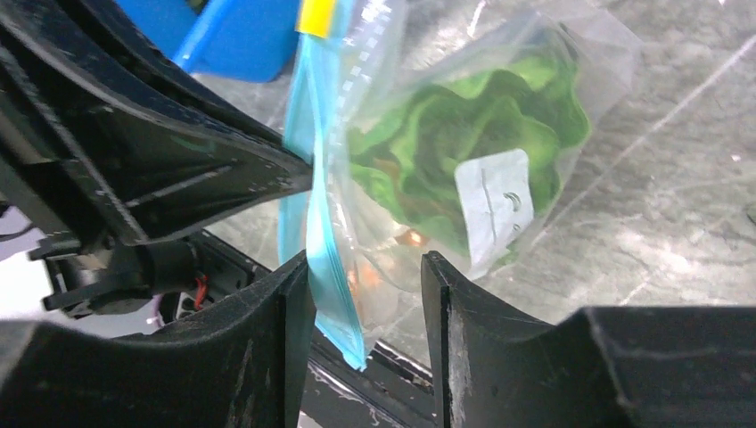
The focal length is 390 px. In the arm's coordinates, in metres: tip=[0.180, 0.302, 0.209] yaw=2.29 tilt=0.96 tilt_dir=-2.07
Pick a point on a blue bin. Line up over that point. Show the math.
Blue bin: at (234, 42)
Where the gripper would land: (369, 260)
Gap right in the picture ≈ -0.191 m
Gap up in the picture ≈ 0.166 m
Picture right, in the arm's axes = (cos(yaw), sin(yaw)) = (cos(2.29), sin(2.29)) = (-0.659, 0.752)
Picture up, in the arm's axes = (-sin(yaw), cos(yaw)) = (-0.752, -0.659)
Move = gap right * picture right + gap up * picture up = -0.191 * (-0.659, 0.752) + 0.166 * (-0.752, -0.659) = (0.001, -0.253) m
Target = tip + move = (0.180, 0.302) + (0.001, -0.253) = (0.181, 0.049) m
Distance to move = sqrt(0.001^2 + (-0.253)^2) = 0.253 m
Lined up before the move (within 0.02 m)? 0.253 >= 0.02, so no
